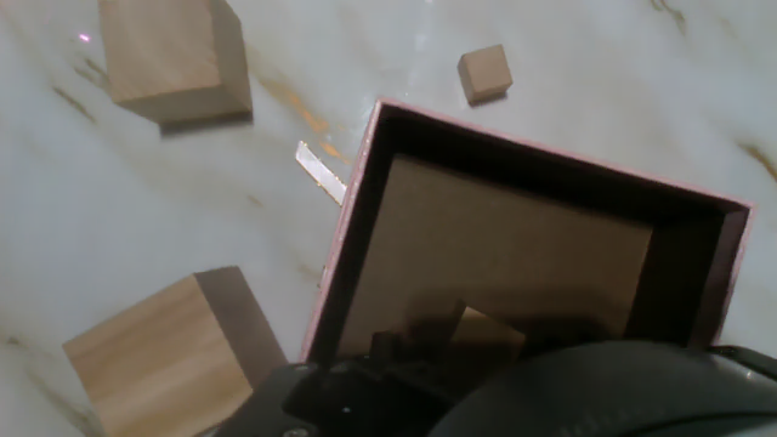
From the camera's viewpoint, would 'go left of the small wooden cube at pixel (174, 362)' be a good hint for finding the much tinier wooden cube at pixel (483, 71)? no
If this image loads line by line from the bottom up, which of the small wooden cube at pixel (174, 362) or the much tinier wooden cube at pixel (483, 71) appears on screen first? the small wooden cube
If the camera pans steadily, which direction, right or left, keeps the small wooden cube at pixel (174, 362) in view the longest? left
